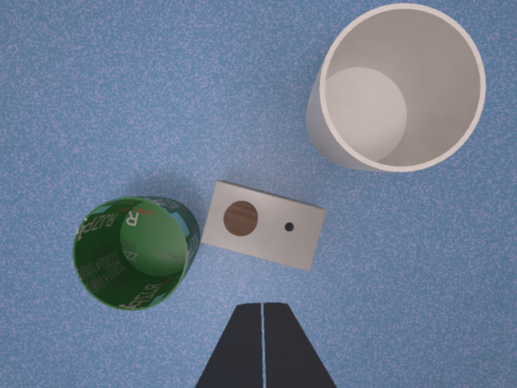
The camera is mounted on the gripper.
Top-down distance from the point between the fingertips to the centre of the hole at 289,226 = 2 cm
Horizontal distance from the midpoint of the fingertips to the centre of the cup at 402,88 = 11 cm
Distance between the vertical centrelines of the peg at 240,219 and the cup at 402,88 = 10 cm
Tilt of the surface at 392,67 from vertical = 5°
